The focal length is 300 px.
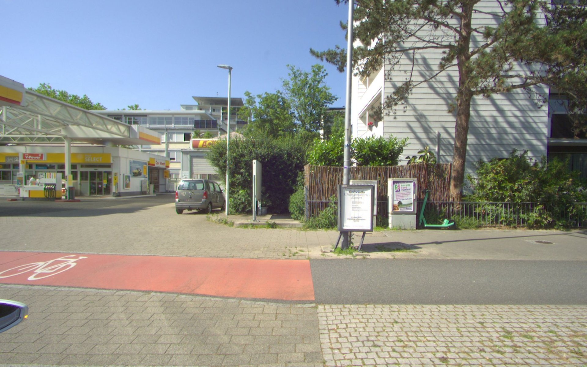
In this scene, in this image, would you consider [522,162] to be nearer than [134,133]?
Yes

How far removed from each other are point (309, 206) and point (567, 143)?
14.6 metres

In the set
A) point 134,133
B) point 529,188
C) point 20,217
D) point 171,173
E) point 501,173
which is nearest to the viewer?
point 529,188

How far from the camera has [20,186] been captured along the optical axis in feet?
85.3

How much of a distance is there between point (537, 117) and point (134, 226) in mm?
18116

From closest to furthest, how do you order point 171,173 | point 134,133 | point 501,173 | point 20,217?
point 501,173 → point 20,217 → point 134,133 → point 171,173

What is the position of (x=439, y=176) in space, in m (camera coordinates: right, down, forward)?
(4.47, -0.37, 9.20)

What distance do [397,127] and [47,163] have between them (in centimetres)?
2966

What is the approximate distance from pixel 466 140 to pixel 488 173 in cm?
238

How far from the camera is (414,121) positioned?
14749 mm

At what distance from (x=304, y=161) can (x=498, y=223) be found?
6.67 metres

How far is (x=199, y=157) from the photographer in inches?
728

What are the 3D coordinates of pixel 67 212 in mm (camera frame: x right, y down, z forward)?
(-10307, 1000, 13654)

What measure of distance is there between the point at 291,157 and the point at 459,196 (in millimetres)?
7156

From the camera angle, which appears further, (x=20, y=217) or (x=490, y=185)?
(x=20, y=217)

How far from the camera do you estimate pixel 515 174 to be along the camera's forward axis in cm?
972

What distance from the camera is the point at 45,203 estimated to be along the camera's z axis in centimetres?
1876

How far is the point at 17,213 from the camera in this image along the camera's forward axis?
13.2m

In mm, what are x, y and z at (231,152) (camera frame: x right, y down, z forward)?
(-2358, -1332, 11374)

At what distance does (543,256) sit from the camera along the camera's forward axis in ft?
19.8

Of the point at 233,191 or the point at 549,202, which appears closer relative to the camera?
the point at 549,202

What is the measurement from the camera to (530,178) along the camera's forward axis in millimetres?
9309

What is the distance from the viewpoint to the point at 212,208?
14.7 meters
